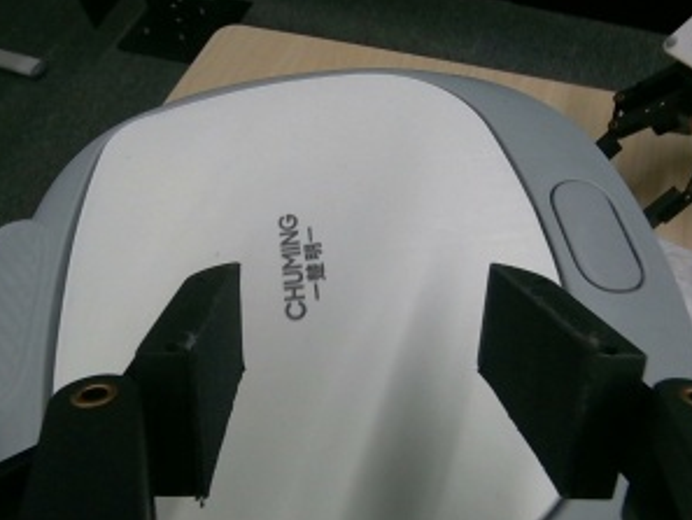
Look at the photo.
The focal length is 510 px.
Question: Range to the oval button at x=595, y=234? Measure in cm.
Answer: 16.3 cm.

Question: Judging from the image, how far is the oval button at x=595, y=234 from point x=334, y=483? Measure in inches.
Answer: 4.3 in.

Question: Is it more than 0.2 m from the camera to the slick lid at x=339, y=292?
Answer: Nope.

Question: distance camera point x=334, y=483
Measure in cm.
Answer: 12.8 cm.

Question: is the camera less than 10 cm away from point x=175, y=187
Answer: Nope.

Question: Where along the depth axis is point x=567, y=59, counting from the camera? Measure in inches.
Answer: 60.1 in.

